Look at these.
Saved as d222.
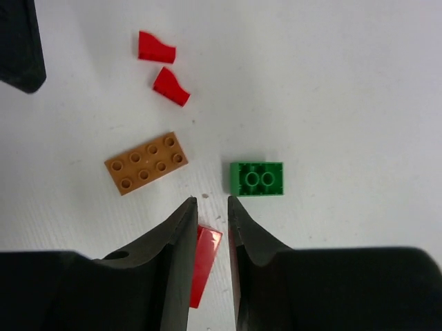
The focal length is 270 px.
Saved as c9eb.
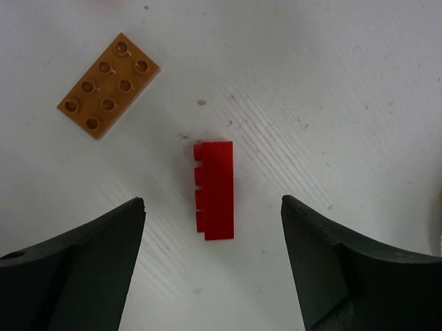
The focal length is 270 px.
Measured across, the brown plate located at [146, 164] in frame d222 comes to 3.2 centimeters.
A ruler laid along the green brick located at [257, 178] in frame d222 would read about 5.1 centimeters.
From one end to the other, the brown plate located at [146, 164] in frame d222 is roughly 6.2 centimeters.
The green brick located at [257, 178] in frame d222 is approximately 3.1 centimeters in width.
